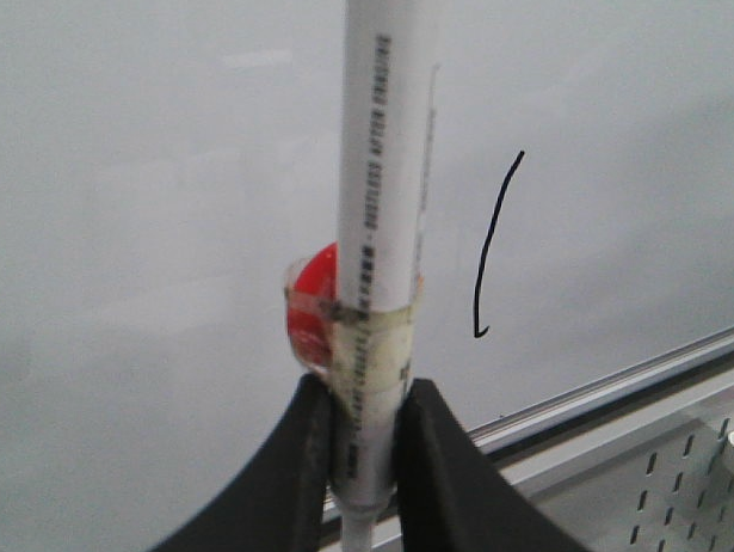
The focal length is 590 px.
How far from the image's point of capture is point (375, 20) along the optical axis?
0.08 m

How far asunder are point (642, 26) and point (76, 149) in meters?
0.25

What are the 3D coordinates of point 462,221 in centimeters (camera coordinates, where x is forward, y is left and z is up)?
(27.8, -4.5, 2.6)

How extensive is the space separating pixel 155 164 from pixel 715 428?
47.3 cm

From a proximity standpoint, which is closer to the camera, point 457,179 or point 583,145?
point 457,179

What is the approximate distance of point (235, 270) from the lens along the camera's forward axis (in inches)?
9.46

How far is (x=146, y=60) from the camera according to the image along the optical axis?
194mm

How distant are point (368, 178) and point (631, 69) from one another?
0.25 m

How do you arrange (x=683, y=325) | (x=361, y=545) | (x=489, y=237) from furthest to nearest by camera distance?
(x=683, y=325) → (x=489, y=237) → (x=361, y=545)

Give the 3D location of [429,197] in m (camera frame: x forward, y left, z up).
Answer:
(0.265, -0.028, 0.035)

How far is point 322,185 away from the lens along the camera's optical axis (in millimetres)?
240

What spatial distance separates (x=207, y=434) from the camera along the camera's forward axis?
26.9 cm

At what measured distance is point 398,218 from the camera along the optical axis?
9.1 centimetres

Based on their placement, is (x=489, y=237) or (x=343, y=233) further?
(x=489, y=237)

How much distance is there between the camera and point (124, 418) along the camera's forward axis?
0.25 meters

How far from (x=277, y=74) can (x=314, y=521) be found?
177 mm

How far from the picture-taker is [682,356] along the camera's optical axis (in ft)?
1.33

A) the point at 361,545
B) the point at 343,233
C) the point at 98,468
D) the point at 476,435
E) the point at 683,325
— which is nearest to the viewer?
the point at 343,233

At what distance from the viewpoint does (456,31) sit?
0.24 m

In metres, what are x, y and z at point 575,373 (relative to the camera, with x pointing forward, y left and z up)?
(0.365, -0.128, -0.059)

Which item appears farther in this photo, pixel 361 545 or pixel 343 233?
pixel 361 545

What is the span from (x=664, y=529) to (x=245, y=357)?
44.6 cm

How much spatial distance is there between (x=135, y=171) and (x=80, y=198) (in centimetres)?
2.0
